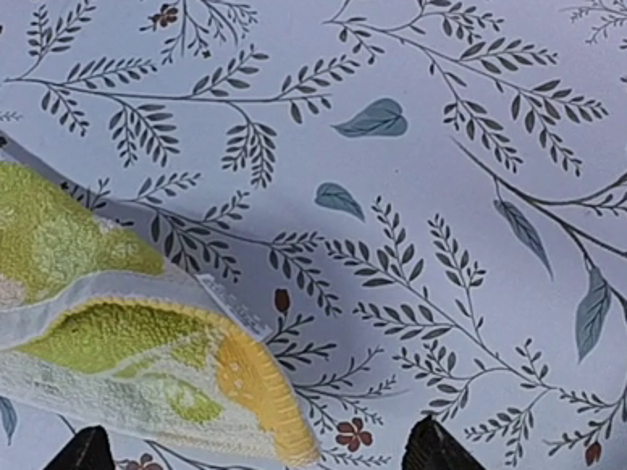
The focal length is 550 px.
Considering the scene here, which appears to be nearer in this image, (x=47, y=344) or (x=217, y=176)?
(x=47, y=344)

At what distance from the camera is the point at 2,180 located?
0.229 metres

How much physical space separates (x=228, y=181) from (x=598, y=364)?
0.598 feet

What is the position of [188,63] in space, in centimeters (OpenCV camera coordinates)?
(-5.9, -8.1, 24.6)

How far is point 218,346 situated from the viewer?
187mm

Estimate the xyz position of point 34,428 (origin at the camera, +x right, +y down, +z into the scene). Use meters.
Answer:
(-0.125, 0.093, 0.221)

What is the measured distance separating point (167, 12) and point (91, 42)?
4.3 centimetres

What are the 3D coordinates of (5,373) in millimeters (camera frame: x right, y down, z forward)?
(-139, 68, 221)

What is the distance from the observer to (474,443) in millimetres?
214

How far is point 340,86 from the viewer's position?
9.48 inches

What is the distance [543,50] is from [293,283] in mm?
161

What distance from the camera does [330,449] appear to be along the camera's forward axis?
0.217 metres

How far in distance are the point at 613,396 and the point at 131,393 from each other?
0.680 ft

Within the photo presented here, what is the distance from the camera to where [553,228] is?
0.227m

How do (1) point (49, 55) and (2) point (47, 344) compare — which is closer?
(2) point (47, 344)

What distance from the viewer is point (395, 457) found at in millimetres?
215

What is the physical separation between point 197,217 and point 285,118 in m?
0.058

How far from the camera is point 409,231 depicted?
0.230 metres

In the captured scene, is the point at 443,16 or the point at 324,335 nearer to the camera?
the point at 324,335

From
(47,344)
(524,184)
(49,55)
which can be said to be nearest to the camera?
(47,344)

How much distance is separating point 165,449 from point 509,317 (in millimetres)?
155

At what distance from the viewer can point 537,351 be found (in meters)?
0.219

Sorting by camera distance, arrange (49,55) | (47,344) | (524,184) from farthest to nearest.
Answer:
(49,55)
(524,184)
(47,344)
